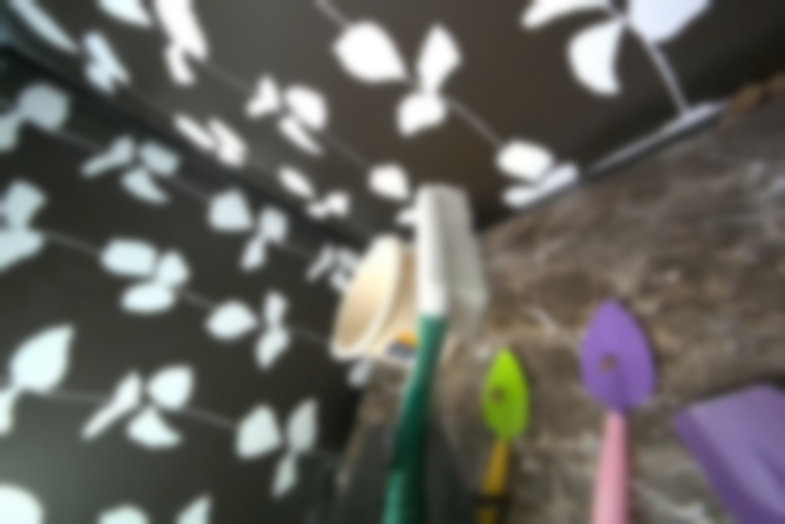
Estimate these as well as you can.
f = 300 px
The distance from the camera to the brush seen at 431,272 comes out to 12.6 cm.
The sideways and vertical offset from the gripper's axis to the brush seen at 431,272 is 1.1 cm to the right and 2.7 cm up.
